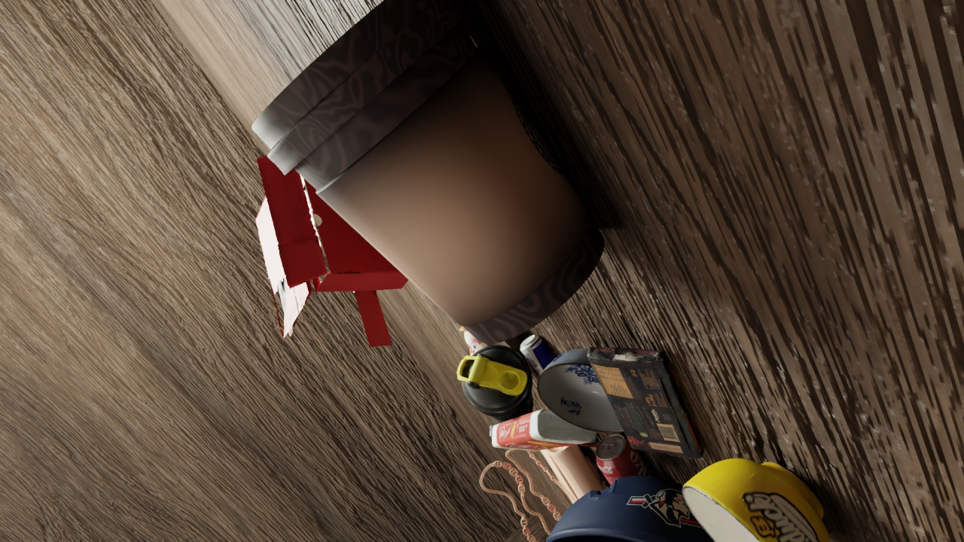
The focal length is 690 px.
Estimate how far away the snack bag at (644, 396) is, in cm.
65.1
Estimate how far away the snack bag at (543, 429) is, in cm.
91.7
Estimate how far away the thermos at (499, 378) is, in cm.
99.7
